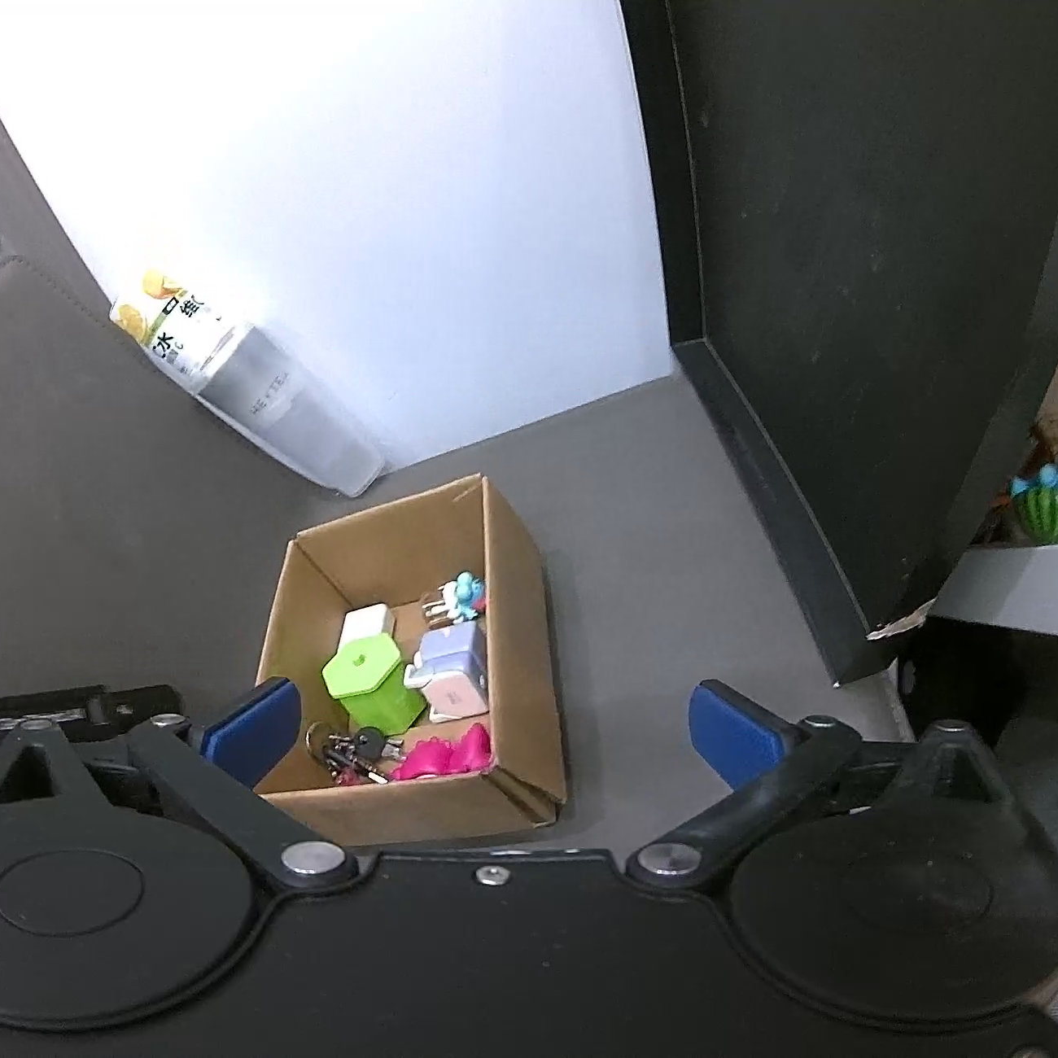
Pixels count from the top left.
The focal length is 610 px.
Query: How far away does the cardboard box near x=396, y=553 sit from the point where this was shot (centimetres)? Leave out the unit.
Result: 43.1
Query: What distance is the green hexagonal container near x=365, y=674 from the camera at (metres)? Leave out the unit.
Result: 0.381
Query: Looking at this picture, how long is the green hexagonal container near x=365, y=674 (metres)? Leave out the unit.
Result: 0.069
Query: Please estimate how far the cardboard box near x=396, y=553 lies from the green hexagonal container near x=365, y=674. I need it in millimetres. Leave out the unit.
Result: 94
